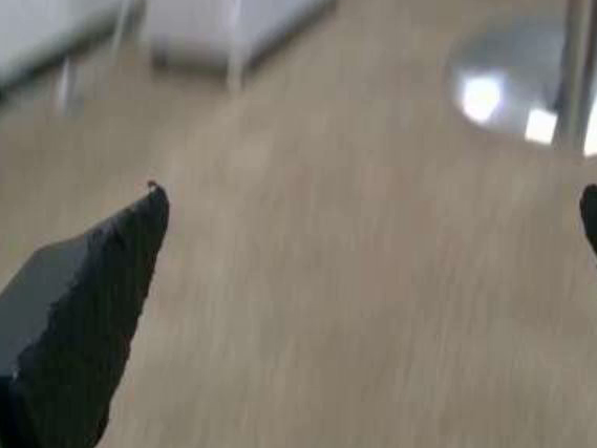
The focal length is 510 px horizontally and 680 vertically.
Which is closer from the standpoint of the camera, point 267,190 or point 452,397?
point 452,397

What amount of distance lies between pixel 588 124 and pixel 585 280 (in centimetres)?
33.2

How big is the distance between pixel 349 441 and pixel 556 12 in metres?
1.177

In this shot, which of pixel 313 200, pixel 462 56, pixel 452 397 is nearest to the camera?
pixel 452 397

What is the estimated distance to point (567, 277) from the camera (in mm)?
639

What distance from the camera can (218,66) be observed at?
1322 mm

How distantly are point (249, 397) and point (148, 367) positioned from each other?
0.452 ft

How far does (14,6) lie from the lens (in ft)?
4.398

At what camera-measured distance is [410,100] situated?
105.3 centimetres

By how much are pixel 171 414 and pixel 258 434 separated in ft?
0.345

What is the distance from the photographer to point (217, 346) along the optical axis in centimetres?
64.7

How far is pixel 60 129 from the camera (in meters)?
1.173

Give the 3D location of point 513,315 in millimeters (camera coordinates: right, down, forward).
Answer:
(267, 85, 612)

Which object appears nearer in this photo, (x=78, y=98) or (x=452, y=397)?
(x=452, y=397)

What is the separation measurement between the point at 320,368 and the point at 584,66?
2.459 feet

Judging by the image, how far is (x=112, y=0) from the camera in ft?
5.258

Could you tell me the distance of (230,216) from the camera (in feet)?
2.763

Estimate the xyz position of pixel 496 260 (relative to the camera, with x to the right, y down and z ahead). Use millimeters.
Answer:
(274, 38, 683)

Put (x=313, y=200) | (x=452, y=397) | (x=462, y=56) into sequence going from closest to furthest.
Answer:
(x=452, y=397) → (x=313, y=200) → (x=462, y=56)

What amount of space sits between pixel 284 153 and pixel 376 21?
61.1cm

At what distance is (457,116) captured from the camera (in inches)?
38.41

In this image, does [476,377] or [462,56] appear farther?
[462,56]

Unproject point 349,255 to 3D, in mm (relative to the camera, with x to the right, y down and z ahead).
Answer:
(75, 33, 734)
